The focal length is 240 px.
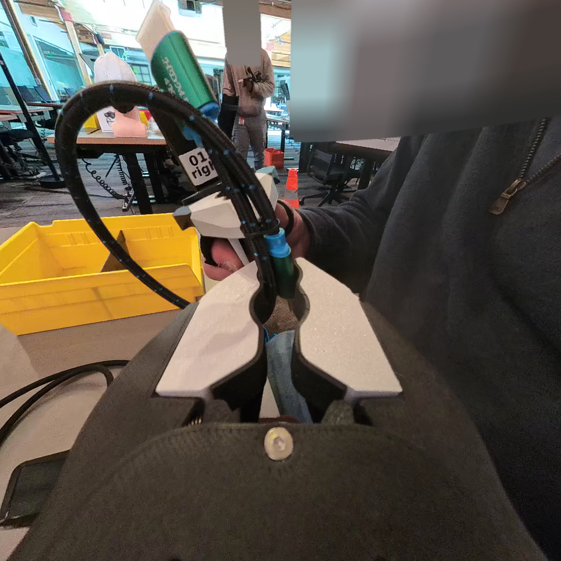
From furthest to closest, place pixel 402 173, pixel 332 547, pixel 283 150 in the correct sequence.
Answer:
pixel 283 150
pixel 402 173
pixel 332 547

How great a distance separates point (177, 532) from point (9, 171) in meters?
4.824

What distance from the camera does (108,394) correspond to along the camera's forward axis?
0.062 meters

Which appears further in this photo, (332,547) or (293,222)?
(293,222)

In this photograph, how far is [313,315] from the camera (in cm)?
8.7

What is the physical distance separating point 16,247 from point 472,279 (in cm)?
65.1

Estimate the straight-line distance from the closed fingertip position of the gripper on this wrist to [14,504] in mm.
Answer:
262

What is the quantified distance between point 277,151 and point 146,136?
10.013 ft

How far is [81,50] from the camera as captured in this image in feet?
15.857

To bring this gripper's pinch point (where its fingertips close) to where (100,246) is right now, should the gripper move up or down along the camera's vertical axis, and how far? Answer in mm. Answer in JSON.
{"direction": "up", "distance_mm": 62}

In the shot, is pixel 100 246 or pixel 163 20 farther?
pixel 100 246

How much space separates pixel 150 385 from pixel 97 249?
1.862ft

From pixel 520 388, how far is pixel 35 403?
0.496 metres

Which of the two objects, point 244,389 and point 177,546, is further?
point 244,389

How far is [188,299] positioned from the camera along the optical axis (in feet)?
1.376

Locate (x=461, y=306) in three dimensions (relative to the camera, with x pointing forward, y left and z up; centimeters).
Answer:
(21.6, -16.6, -2.3)

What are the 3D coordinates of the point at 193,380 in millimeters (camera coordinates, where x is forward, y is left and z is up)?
(65, 24, -28)

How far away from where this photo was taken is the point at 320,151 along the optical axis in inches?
98.06

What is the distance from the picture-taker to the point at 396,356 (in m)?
0.072

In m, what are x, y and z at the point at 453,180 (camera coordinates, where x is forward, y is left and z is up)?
(0.252, -0.186, 0.107)

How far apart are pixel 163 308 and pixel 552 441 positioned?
1.541 feet

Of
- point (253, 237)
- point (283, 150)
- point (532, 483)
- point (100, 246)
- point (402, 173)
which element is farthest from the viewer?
point (283, 150)

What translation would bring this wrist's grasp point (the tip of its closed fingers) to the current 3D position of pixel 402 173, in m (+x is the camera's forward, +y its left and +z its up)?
(0.194, -0.175, 0.142)

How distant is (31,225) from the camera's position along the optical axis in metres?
0.439

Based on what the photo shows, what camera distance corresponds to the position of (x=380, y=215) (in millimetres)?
374

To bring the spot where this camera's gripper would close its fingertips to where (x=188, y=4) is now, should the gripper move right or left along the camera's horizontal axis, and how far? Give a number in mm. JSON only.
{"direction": "left", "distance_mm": 1887}

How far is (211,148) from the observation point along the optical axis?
82 millimetres
